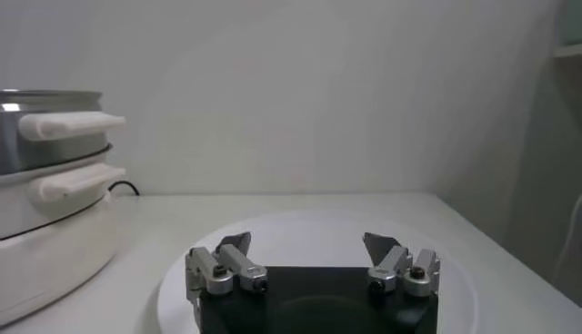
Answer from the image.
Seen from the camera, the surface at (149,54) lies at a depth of 23.8 in.
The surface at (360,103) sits 23.8 in from the camera.
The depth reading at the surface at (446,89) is 23.3 in.
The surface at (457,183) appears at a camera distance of 25.3 in.
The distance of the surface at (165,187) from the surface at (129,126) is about 6.0 in.
